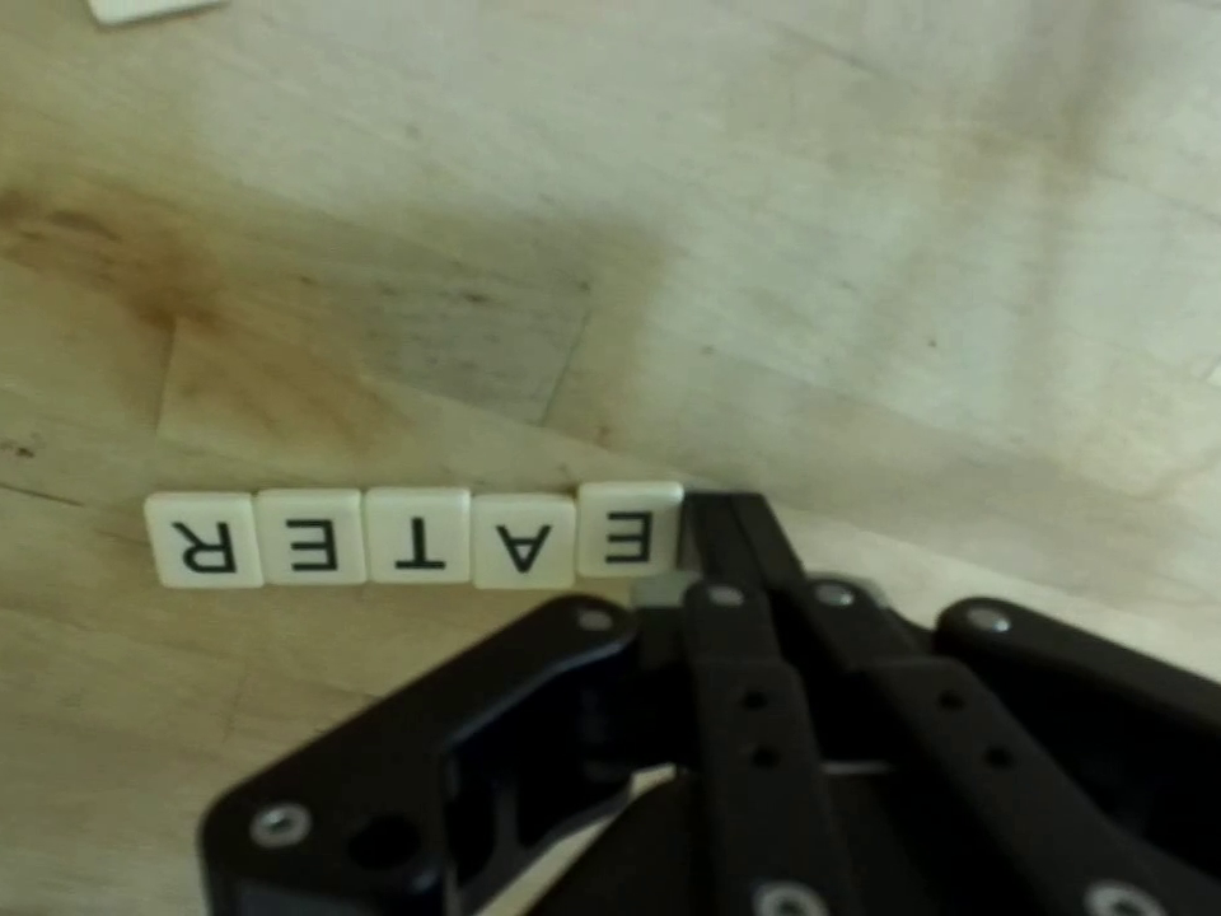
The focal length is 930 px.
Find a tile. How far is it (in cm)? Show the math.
Location: (202, 523)
Opposite edges: (150, 540), (256, 540)
Span in the image = 256 − 150 = 106 px
Actual span ≈ 1.8 cm
Depth = focal length × actual span ÷ span in the image = 930 × 1.8 ÷ 106 = 15.8 cm
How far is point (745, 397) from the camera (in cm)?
15.9
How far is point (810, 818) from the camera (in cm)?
7.8
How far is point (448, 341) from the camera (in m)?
0.152
